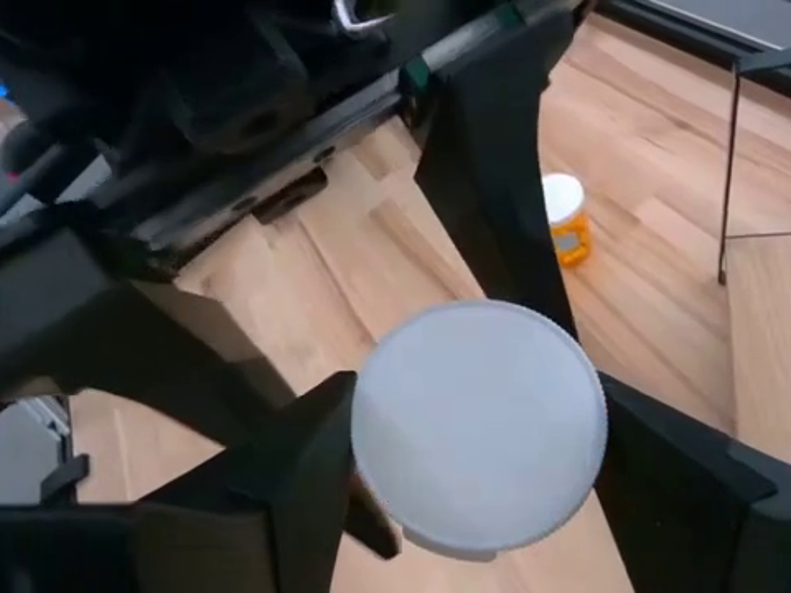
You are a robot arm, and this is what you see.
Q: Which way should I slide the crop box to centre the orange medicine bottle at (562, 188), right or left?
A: right
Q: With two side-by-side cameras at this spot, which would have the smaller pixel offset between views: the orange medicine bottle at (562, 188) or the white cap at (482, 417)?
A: the orange medicine bottle
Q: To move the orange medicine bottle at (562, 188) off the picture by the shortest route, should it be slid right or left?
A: right
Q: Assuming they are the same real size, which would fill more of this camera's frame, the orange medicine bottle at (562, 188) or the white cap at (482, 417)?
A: the white cap
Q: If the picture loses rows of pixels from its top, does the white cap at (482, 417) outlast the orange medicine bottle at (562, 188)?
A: yes
